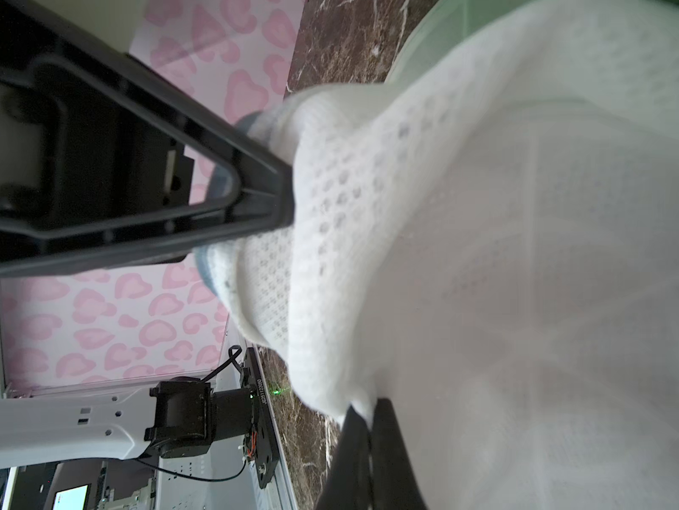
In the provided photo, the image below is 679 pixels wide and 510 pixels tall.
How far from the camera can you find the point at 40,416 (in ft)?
1.07

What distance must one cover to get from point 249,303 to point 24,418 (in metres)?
0.39

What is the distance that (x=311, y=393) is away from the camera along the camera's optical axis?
2.94 inches

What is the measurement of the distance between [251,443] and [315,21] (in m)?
0.60

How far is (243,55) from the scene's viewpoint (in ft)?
1.74

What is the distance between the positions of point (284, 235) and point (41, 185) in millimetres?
61

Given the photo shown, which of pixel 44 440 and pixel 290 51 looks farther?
pixel 290 51

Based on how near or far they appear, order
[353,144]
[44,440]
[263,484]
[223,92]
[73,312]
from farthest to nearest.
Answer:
[73,312], [223,92], [263,484], [44,440], [353,144]

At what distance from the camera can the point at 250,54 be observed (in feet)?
1.75

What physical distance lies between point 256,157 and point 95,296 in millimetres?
727

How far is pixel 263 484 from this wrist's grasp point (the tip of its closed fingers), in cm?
41.9

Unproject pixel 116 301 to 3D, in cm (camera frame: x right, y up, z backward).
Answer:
(-46.2, -9.2, -63.9)

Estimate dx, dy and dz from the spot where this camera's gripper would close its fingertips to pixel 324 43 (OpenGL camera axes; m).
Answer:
(-0.027, 0.320, -0.299)

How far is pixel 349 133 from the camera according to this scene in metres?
0.06

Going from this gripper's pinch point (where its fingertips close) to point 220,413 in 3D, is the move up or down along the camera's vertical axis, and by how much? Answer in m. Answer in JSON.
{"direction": "down", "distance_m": 0.165}

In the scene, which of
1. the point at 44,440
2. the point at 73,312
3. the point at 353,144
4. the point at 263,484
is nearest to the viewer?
the point at 353,144

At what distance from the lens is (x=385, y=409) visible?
8.2 cm

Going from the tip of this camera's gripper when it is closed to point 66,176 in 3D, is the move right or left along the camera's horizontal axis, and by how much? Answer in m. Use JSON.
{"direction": "left", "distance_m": 0.079}

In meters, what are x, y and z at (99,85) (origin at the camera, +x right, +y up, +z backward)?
(-0.059, 0.039, -0.076)

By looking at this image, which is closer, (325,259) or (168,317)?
(325,259)

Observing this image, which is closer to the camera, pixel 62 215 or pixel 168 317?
pixel 62 215

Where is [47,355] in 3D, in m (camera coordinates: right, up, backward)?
(-0.591, -0.192, -0.634)

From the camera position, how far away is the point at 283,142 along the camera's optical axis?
0.07 meters

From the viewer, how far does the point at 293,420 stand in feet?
1.20

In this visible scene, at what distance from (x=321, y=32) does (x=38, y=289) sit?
656mm

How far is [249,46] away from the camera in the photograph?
52.6cm
